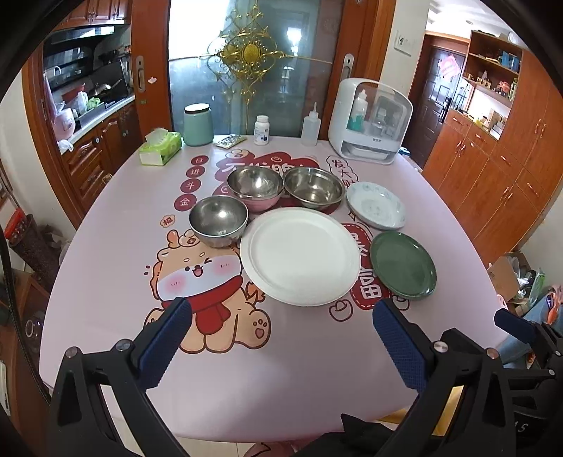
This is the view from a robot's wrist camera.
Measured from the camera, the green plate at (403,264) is 41.4 centimeters away.
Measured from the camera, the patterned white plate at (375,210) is 53.0 centimeters away.
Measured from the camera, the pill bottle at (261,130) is 66.3 centimeters away.
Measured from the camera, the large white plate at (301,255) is 41.3 centimeters away.
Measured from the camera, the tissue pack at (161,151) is 54.6 centimeters away.
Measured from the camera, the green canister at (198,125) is 61.5 centimeters away.
